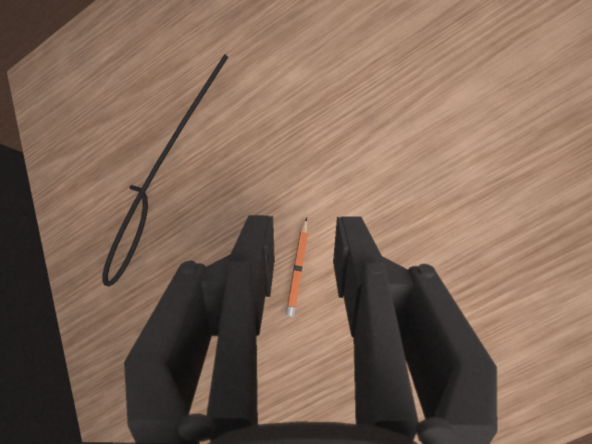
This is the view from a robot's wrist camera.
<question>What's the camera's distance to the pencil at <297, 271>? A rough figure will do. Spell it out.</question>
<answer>three hundred nineteen millimetres</answer>
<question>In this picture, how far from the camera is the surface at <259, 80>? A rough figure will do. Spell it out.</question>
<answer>four hundred millimetres</answer>
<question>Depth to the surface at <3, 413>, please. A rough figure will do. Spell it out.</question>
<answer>four hundred forty-nine millimetres</answer>
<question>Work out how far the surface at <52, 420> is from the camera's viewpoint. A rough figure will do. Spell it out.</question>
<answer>four hundred ninety-eight millimetres</answer>
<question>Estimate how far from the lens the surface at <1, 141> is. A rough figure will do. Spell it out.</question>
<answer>two thousand seventy-eight millimetres</answer>
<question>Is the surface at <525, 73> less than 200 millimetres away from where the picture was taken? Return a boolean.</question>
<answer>false</answer>
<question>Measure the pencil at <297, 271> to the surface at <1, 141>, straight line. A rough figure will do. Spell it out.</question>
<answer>two thousand seven hundred fifty-two millimetres</answer>
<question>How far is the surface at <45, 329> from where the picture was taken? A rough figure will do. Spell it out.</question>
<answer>five hundred sixty-four millimetres</answer>
